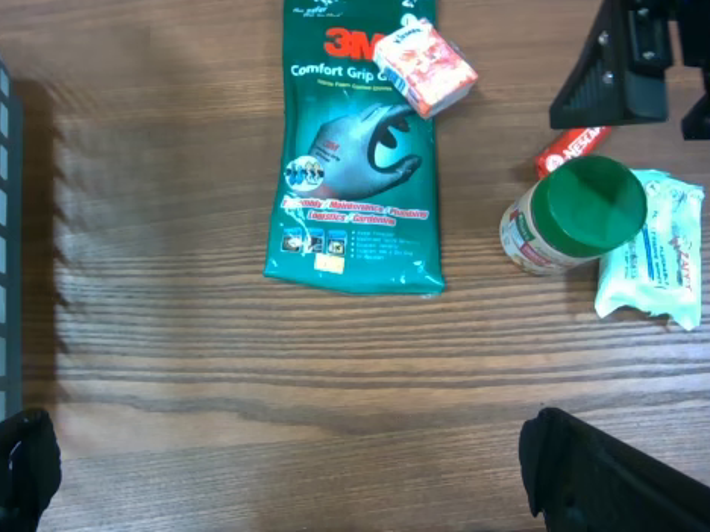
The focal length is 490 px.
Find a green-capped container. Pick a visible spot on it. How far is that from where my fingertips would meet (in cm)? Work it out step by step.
Where the fingertips would meet: at (292, 434), depth ≈ 9.5 cm
Green-capped container: at (577, 215), depth ≈ 31.4 cm
Forward = object depth - fingertip depth = 31.4 - 9.5 = 21.9 cm
Right of the fingertips ≈ 18.0 cm
Down from the fingertips ≈ -6.2 cm
Straight-line distance = √(forward² + right² + down²) = √(21.9² + 18.0² + (-6.2)²) = 29.0 cm
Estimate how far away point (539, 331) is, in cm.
38.3
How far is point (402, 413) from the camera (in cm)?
37.0
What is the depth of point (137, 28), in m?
0.456
